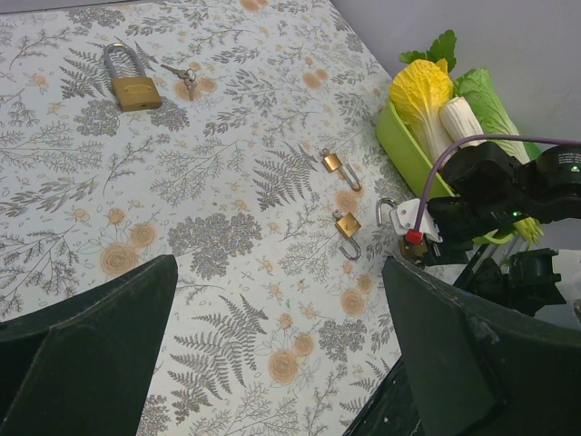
Would you say the surface at (140, 219) lies more than 200 millimetres from where the camera is? (Y/N)
Y

Determine whether the surface at (345, 103) or the surface at (325, 276) is closer to the camera.
The surface at (325, 276)

Can you tell if the surface at (361, 216) is closer to the camera than the surface at (460, 307)? (Y/N)
N

If I drew a straight line from the surface at (345, 103) to the surface at (325, 276), how long would it be? Roughly is fine.
378 millimetres

Can you tell me whether the surface at (458, 112) or the surface at (173, 222) is closer to the camera?
The surface at (173, 222)

How far is the surface at (460, 307) located from the surface at (458, 112)? Roughly is fine.
606 millimetres

What's the length of the vector from the surface at (173, 222) to the surface at (361, 216)? Roughly is fine.
315 millimetres

